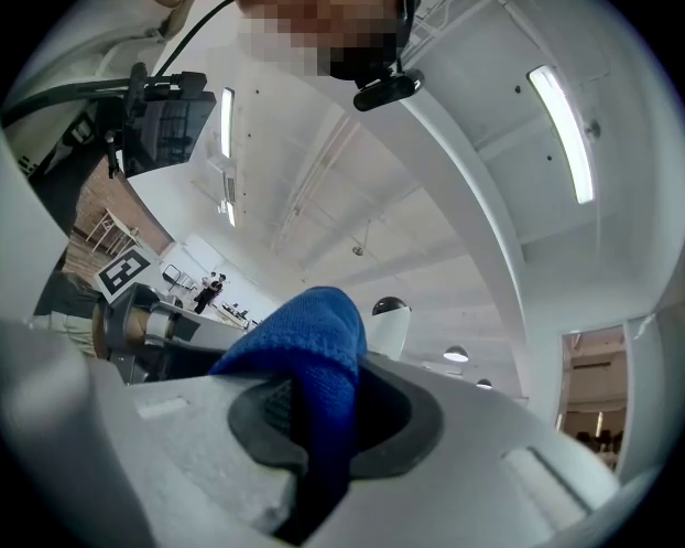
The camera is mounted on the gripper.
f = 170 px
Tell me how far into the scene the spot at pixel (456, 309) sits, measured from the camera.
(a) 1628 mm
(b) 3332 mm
(b) 3332 mm
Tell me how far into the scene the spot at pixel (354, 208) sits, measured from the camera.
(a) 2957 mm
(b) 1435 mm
(a) 2957 mm
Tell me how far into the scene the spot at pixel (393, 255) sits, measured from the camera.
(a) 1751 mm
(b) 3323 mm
(b) 3323 mm
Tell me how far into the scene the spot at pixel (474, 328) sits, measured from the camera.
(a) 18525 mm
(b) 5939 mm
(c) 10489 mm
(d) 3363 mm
(d) 3363 mm
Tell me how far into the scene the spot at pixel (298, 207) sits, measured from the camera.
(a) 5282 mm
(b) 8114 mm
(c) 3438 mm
(c) 3438 mm
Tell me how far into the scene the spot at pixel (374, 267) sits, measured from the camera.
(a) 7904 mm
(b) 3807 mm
(b) 3807 mm
